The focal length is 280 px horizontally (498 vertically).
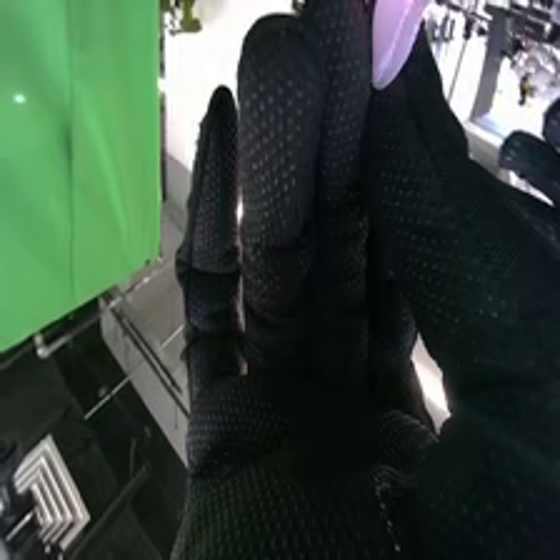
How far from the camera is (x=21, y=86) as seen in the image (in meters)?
0.97

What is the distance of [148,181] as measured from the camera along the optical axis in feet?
4.68

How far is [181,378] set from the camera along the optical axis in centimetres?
274.0

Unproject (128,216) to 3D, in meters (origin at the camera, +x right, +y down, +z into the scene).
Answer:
(-0.776, -0.175, 1.415)

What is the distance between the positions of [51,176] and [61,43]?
12.06 inches

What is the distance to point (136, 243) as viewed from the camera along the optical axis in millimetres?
1492

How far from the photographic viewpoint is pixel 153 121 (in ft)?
4.42

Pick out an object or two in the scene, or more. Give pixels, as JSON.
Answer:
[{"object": "pale purple petal", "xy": [396, 38]}]

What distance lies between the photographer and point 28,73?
38.43 inches

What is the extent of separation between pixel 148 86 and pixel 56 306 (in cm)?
72.3

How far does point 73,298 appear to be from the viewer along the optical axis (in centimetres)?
136.0

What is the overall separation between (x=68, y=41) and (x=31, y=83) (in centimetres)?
15.0

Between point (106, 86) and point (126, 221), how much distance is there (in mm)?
394

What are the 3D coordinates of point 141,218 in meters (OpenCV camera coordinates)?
(-0.738, -0.174, 1.465)

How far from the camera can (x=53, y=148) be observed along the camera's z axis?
1.10 m
